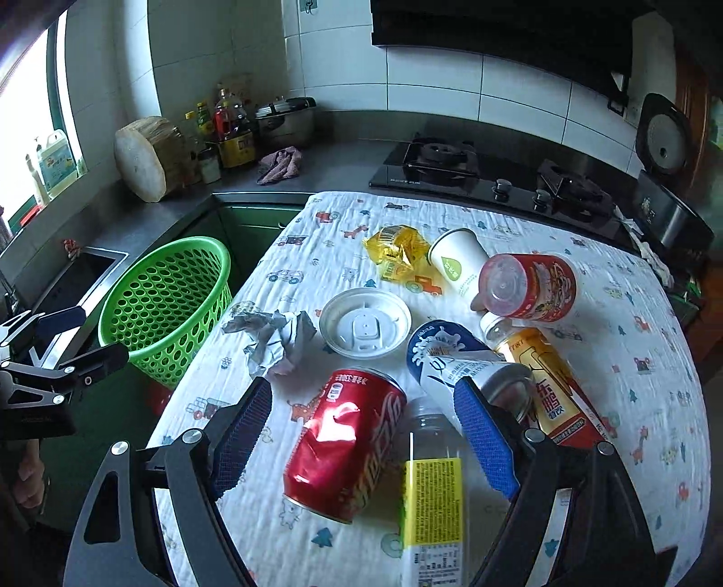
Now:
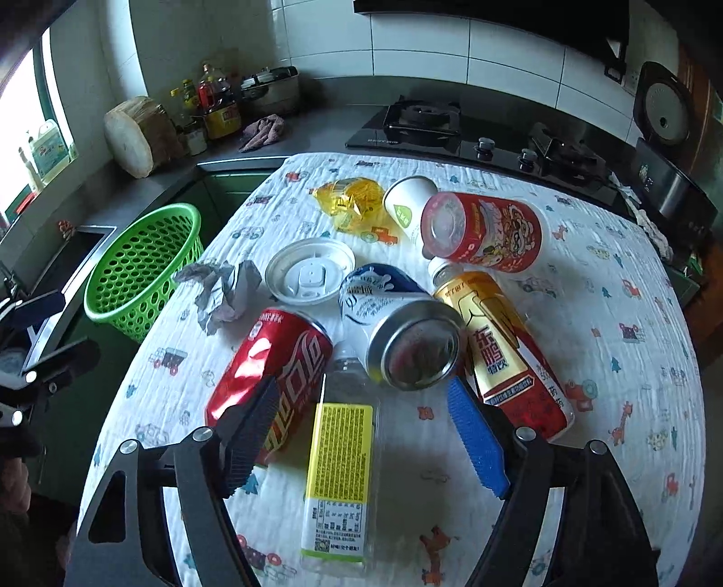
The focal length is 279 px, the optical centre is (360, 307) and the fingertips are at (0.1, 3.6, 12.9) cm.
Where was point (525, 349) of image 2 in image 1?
[576, 395]
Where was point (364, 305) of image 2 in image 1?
[456, 369]
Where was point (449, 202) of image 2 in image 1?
[508, 263]
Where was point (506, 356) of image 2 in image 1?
[562, 402]
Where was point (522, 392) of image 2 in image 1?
[576, 431]
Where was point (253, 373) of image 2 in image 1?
[343, 438]
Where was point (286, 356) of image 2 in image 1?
[374, 419]
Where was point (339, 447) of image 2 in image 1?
[435, 497]
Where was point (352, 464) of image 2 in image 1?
[448, 510]
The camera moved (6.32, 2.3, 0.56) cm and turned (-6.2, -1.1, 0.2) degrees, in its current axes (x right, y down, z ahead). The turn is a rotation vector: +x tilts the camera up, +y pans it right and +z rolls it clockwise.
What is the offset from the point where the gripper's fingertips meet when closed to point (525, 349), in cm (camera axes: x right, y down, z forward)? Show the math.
In image 1: (576, 395)
Lens distortion: too large to triangulate
Depth ≈ 15.7 cm
Right of the camera ≈ 10.7 cm
Down from the camera ≈ 2.7 cm
Offset = (right, down, depth) - fingertips = (10.7, 2.7, 15.7) - (0.1, 3.6, 12.9) = (10.6, -0.9, 2.8) cm
Would closing now pinch that exact spot? no
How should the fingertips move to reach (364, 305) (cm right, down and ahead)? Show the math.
In image 1: (456, 369)
Lens distortion: small
With the camera's turn undone = (456, 369) rotated by (6.2, 1.1, -0.2) degrees = (460, 338)
Parallax in x = 460 - 364 = 96 px
Pixels from centre = 460 - 360 = 100 px
Depth = (focal length · move right - pixels from centre · move ahead) / parallax = (279 · 6.32 - 100 · 0.56) / 96 = (1763.28 - 56) / 96 = 1707.28 / 96 = 17.8 cm
Right of the camera = (x - centre x) · depth / focal length = (364 - 360) · 17.8 / 279 = 0.3 cm
Down from the camera = (y - centre y) · depth / focal length = (305 - 307) · 17.8 / 279 = -0.1 cm
Offset = (right, down, depth) - fingertips = (0.3, -0.1, 17.8) - (0.1, 3.6, 12.9) = (0.2, -3.7, 4.9) cm
Would closing now pinch that exact spot? no
